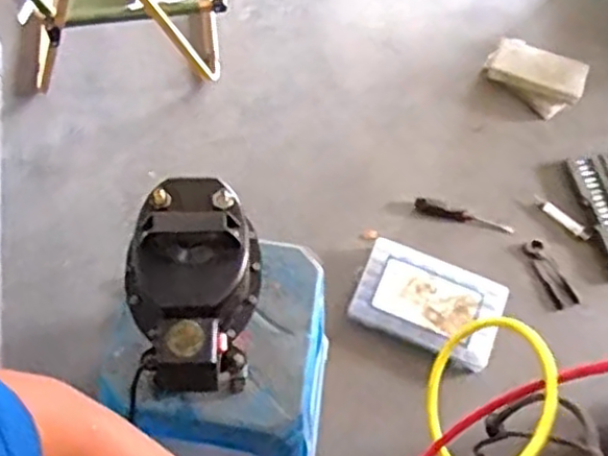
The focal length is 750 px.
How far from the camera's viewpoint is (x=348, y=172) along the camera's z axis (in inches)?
67.70

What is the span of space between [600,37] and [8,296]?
1.67 m

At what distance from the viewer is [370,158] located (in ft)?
5.72

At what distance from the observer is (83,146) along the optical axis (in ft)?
5.56

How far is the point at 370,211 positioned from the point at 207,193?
856 millimetres

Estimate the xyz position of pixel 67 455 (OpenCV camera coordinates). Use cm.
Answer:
(-10.1, 9.6, 31.8)

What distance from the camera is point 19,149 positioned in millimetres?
1667

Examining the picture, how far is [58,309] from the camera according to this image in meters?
1.53

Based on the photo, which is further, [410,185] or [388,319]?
[410,185]

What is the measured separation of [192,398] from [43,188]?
2.844 ft

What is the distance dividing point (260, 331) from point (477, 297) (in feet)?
2.29

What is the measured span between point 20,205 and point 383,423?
2.910 feet

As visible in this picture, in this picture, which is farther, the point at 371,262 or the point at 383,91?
the point at 383,91

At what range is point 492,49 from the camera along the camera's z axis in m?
1.93

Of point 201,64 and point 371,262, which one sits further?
point 201,64

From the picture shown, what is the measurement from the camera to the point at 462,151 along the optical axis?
174.5cm

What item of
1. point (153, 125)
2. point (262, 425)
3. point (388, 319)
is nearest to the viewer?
point (262, 425)

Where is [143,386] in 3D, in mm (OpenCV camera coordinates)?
(-201, 194, 927)

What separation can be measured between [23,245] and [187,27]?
65.1cm

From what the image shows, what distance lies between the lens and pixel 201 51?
70.43 inches

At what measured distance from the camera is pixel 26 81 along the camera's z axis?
1750 millimetres

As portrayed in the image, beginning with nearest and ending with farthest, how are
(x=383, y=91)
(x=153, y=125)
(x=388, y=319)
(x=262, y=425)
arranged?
(x=262, y=425)
(x=388, y=319)
(x=153, y=125)
(x=383, y=91)

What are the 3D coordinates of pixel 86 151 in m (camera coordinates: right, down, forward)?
(-0.505, -0.177, 1.685)
